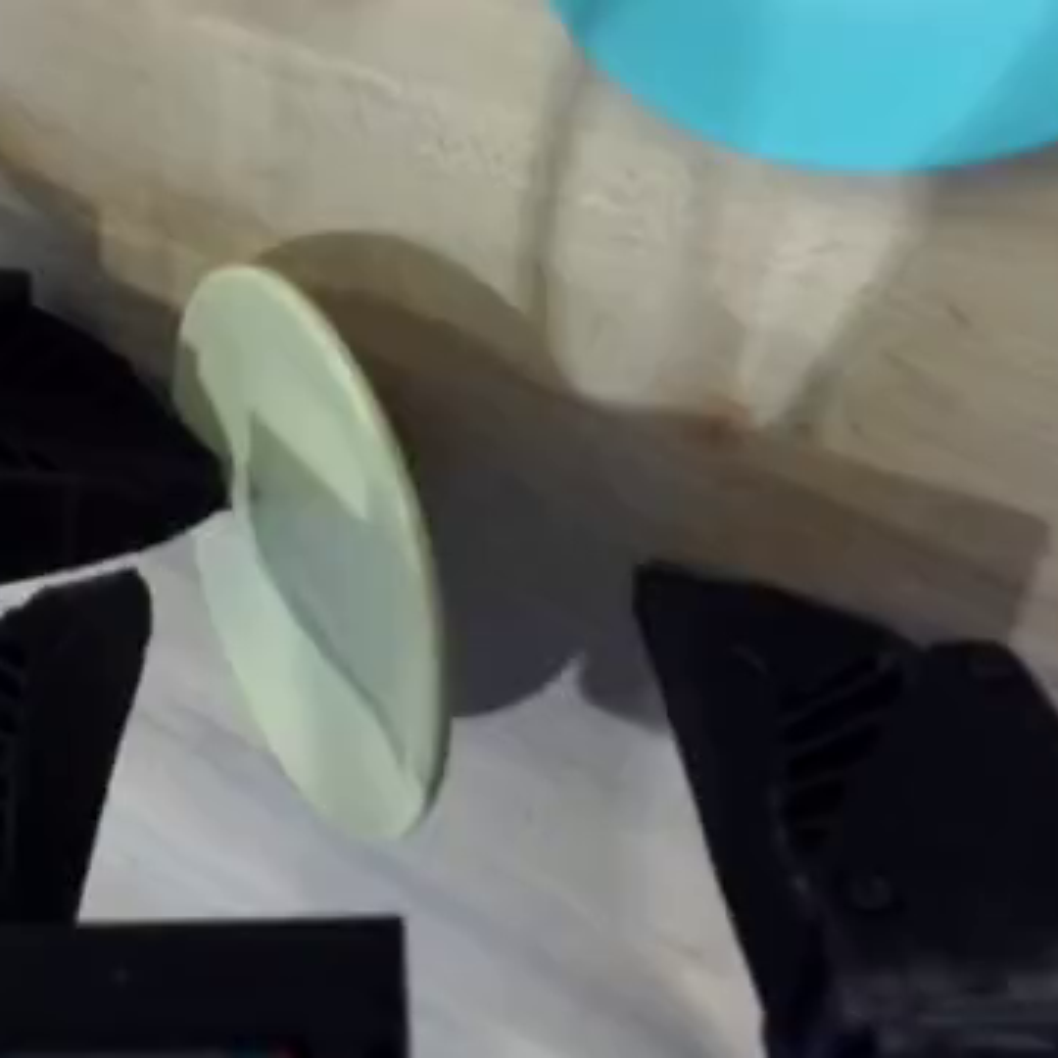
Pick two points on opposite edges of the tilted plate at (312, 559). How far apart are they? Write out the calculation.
Real size: about 10.8 cm
Edges: (241, 267), (384, 837)
Apparent size = sqrt((384 - 241)^2 + (837 - 267)^2) = 588 px
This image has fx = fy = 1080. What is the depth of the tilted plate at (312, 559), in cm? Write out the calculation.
Depth = focal length * real size / apparent size = 1080 * 10.8 / 588 = 19.8 cm
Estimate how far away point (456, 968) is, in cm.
29.3
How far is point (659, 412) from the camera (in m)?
0.189
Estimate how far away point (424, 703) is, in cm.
17.3
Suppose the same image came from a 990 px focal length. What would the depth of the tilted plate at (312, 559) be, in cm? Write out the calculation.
Depth = focal length * real size / apparent size = 990 * 10.8 / 588 = 18.2 cm
